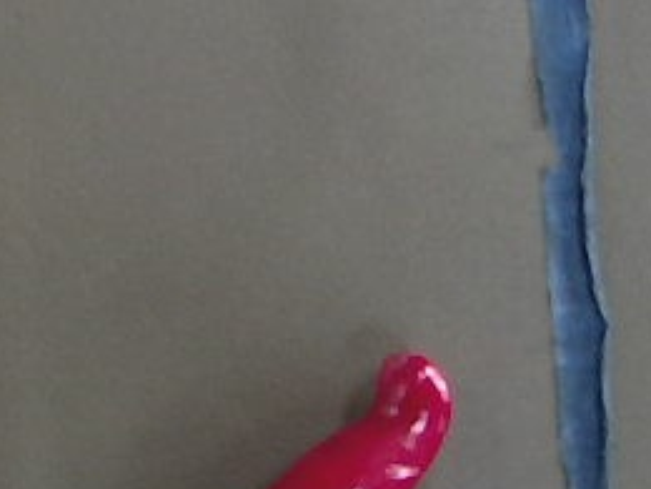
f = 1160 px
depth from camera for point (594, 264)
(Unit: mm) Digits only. 187
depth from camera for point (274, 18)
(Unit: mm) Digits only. 173
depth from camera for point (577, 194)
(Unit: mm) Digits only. 187
